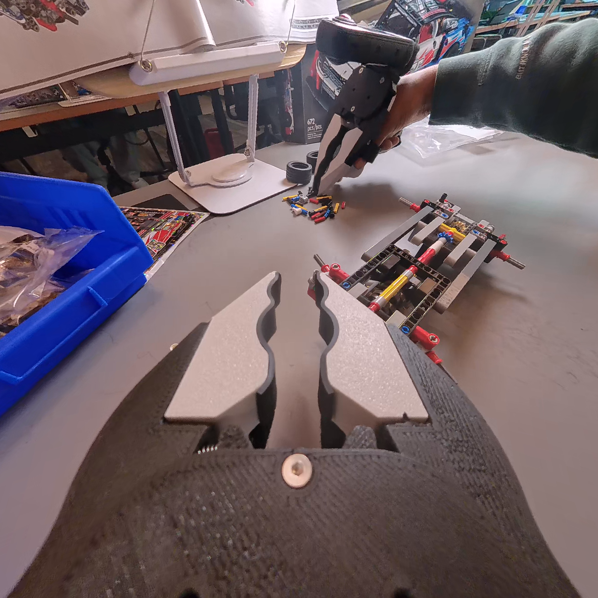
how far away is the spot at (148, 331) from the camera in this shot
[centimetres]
23.5
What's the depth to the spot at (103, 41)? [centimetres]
24.9
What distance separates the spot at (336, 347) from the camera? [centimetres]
8.5
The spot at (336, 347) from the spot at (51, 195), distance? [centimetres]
31.6
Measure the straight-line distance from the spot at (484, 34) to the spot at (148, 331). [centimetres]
387.8
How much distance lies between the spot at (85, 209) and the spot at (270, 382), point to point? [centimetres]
27.5
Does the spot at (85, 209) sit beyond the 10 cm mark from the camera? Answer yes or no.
Yes
